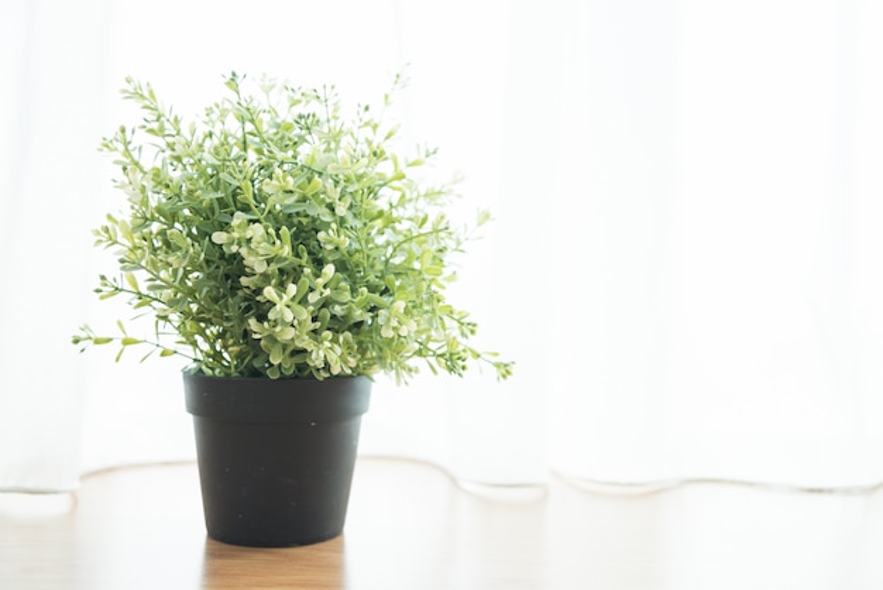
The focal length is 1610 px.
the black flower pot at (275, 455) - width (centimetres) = 9
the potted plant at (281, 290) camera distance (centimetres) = 88
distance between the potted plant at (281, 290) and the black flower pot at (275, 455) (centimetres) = 9
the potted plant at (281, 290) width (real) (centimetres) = 26
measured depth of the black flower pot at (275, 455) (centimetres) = 90
